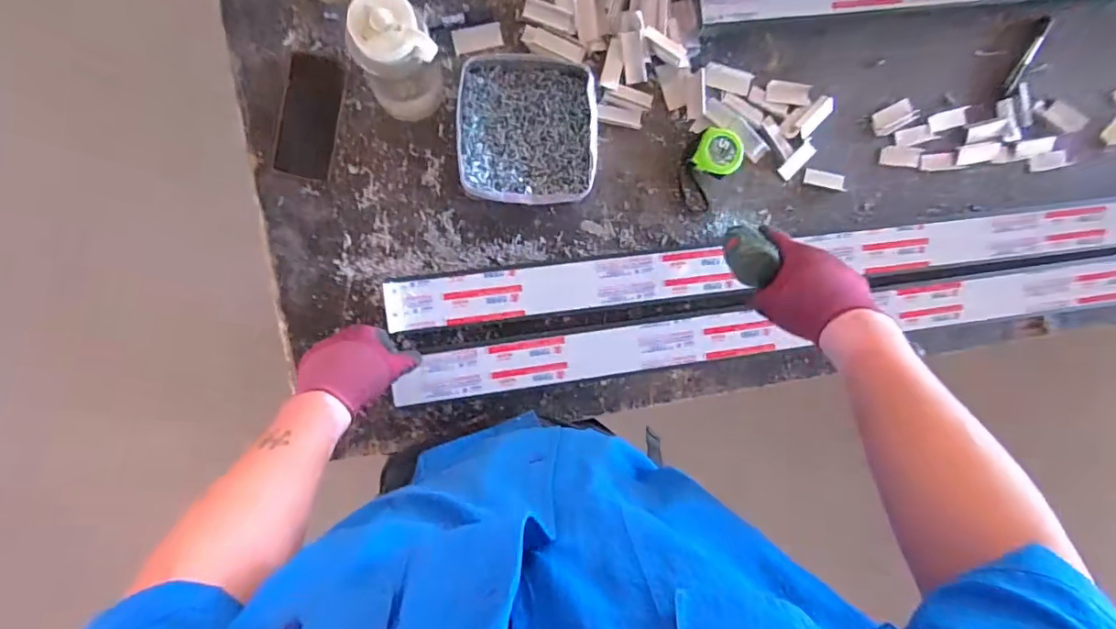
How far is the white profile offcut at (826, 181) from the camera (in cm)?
80.3
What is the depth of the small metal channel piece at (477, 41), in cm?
73.8
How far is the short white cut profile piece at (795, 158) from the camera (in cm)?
78.9
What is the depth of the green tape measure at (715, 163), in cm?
76.1
